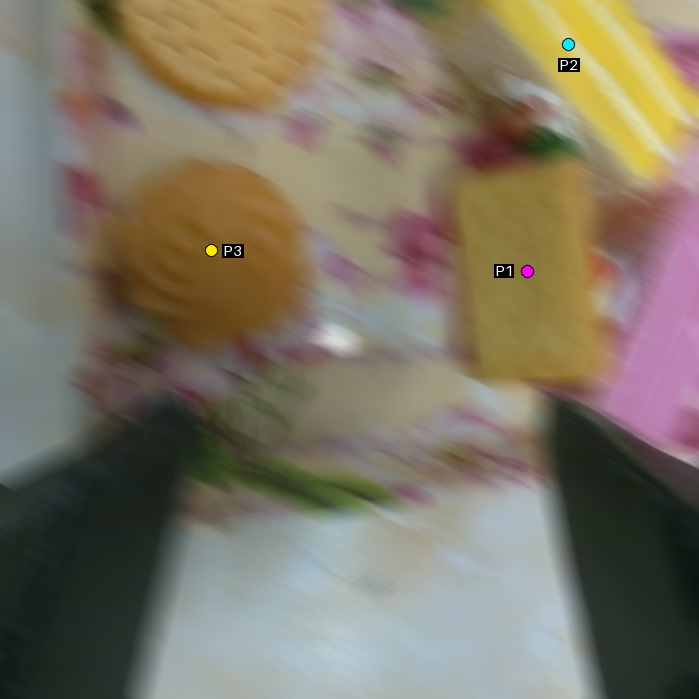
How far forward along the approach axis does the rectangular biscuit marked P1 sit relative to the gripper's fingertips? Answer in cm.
3.8
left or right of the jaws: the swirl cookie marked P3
left
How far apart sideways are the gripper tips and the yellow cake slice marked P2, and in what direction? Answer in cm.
right: 4.9
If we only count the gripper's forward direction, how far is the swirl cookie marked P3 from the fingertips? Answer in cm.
2.4
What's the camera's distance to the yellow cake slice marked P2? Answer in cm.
16.2
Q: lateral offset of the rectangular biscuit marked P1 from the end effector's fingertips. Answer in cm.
right: 4.0
